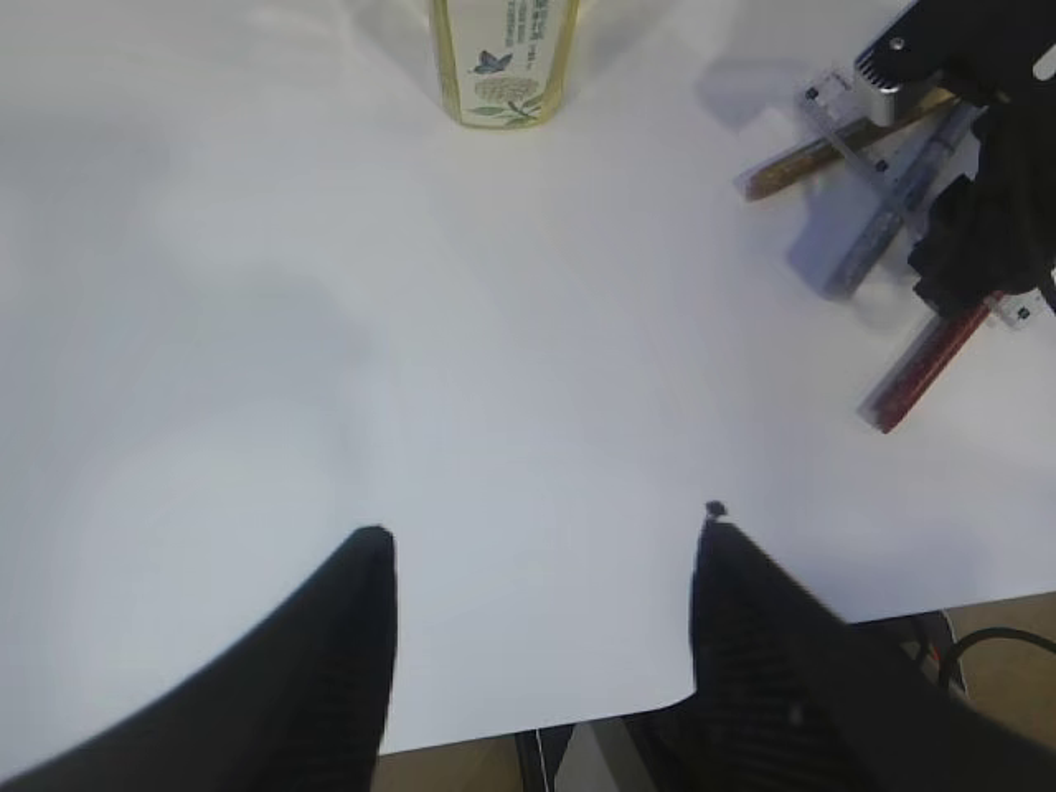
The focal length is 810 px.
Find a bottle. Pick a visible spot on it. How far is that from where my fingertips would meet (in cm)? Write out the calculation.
Where the fingertips would meet: pixel (544, 583), depth ≈ 12.0 cm
Bottle: pixel (504, 50), depth ≈ 32.7 cm
Forward = object depth − fingertip depth = 32.7 − 12.0 = 20.7 cm
Right of the fingertips ≈ -1.2 cm
Down from the fingertips ≈ -16.0 cm
Distance = √(forward² + right² + down²) = √(20.7² + (-1.2)² + (-16.0)²) = 26.2 cm
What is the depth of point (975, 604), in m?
0.40
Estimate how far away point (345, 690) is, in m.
0.09
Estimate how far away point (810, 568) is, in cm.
39.9
